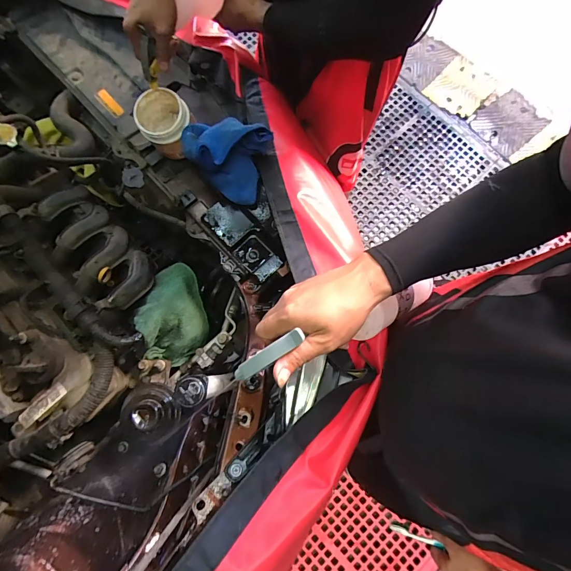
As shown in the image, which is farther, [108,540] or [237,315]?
[237,315]

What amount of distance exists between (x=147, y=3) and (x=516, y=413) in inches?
25.77

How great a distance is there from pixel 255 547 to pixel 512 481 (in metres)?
0.319

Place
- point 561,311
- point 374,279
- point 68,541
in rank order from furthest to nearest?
point 68,541 → point 374,279 → point 561,311

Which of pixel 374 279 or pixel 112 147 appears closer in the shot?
pixel 374 279

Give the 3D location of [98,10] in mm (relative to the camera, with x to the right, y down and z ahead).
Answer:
(-382, -562, 692)

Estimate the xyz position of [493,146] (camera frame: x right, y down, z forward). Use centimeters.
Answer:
(89.6, -59.9, 146.6)

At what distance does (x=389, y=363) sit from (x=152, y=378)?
0.464 metres

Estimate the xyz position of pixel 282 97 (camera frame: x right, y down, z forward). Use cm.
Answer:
(-0.7, -40.1, 72.2)

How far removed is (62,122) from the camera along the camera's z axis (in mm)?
722

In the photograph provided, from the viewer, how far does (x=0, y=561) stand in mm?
431

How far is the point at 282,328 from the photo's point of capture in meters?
0.350

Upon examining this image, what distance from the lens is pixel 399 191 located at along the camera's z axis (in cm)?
144.2

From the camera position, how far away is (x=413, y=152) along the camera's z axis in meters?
1.471

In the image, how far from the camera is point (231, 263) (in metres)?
0.671

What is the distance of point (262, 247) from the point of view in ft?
2.173

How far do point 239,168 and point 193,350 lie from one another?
0.411m

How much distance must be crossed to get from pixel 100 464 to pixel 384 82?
2.899 feet

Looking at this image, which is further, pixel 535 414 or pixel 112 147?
pixel 112 147

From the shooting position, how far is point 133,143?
0.679 m

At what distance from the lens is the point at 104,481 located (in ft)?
1.982

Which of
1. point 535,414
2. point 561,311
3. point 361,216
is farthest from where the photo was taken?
point 361,216

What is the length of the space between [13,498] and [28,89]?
37.99 inches
